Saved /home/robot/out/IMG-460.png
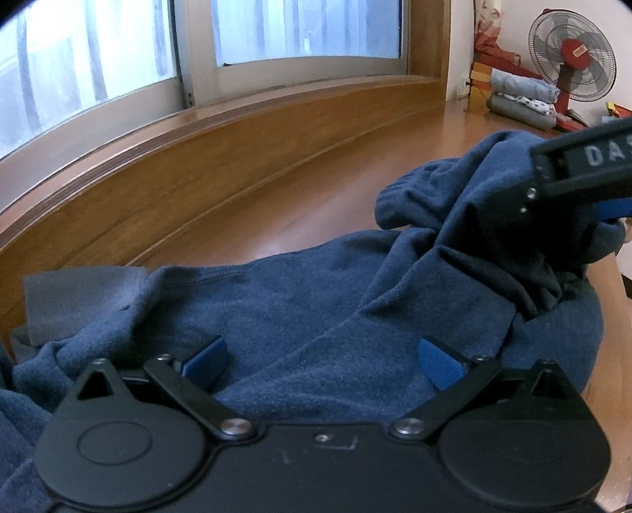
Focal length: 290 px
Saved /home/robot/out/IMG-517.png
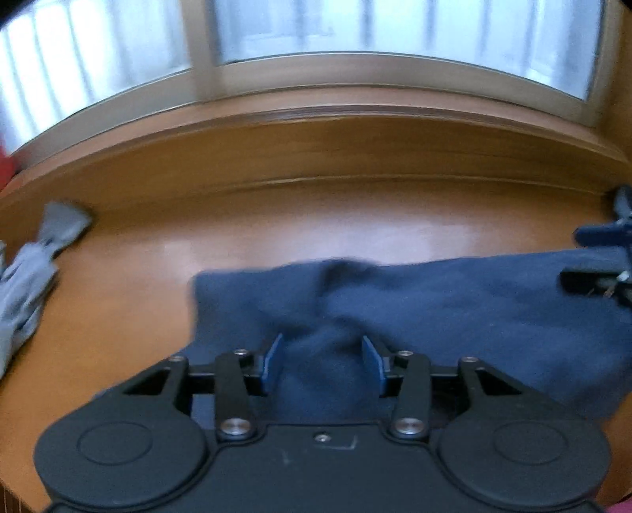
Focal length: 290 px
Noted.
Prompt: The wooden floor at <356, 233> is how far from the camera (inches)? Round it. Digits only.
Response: 10

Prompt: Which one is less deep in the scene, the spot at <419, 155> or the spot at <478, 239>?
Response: spot at <478, 239>

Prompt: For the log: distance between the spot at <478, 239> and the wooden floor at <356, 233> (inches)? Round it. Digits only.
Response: 5

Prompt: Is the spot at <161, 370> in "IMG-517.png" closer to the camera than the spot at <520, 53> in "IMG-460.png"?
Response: yep

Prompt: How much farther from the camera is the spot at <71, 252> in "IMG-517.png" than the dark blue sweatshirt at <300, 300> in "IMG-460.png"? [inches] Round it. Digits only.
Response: 5

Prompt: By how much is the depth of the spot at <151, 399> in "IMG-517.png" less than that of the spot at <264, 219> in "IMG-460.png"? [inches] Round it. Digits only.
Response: 7

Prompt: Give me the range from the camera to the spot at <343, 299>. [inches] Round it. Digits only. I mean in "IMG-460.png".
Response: 6

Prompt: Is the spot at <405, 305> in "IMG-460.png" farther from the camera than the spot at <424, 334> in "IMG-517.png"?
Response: nope

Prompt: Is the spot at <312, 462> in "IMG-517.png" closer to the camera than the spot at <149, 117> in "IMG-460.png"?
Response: yep

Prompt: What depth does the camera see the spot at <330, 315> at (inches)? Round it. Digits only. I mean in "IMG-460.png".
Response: 6

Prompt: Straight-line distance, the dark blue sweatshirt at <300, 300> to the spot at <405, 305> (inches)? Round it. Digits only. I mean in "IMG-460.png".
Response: 2

